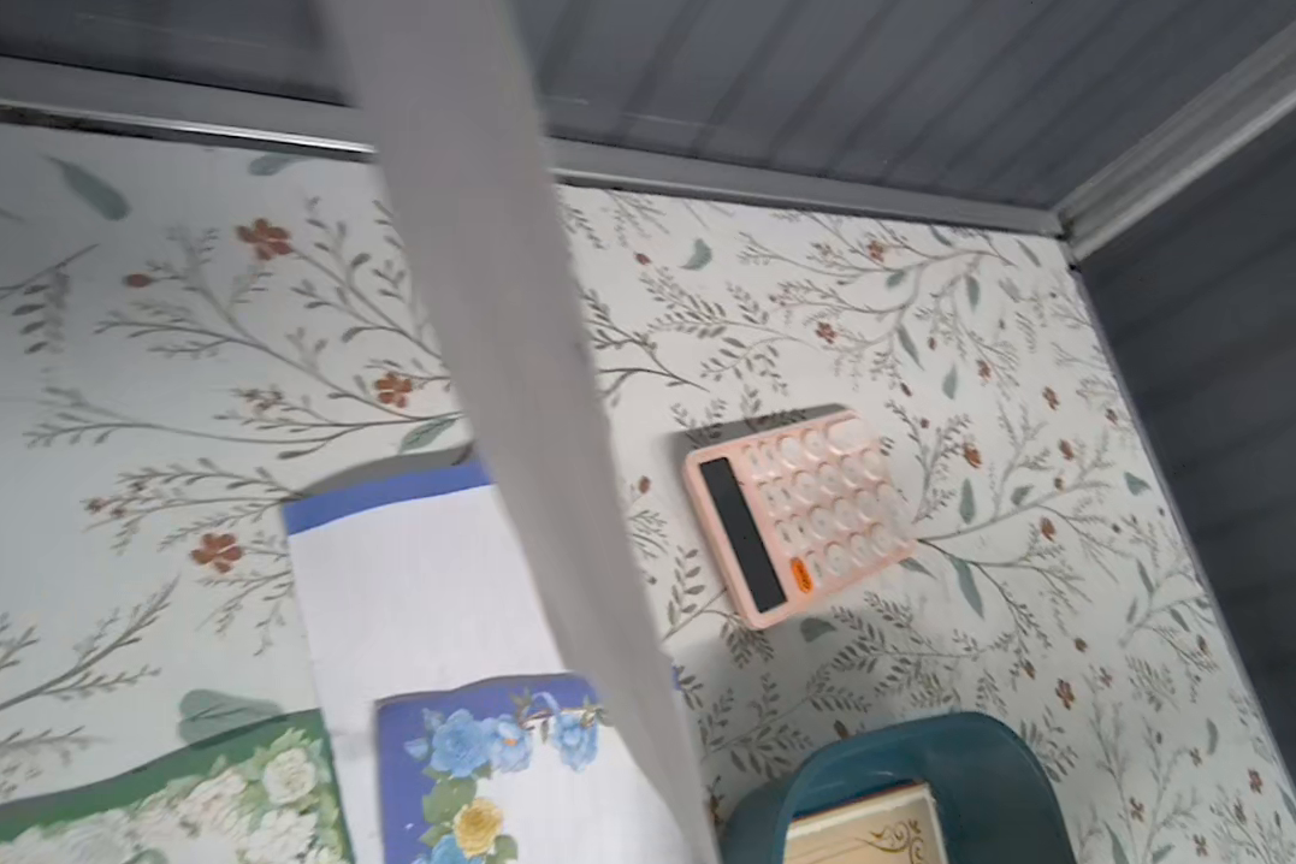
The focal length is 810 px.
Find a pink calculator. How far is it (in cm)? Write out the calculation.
Location: (797, 498)
Edges: (771, 431), (832, 592)
Size in pixels = √((832 − 771)² + (592 − 431)²) = 172 px
True size ≈ 8.3 cm
Distance from the camera = focal length × true size / size in pixels = 810 × 8.3 / 172 = 39.1 cm
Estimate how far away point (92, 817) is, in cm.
24.2
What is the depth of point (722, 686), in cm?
37.5
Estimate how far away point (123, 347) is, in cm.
29.0
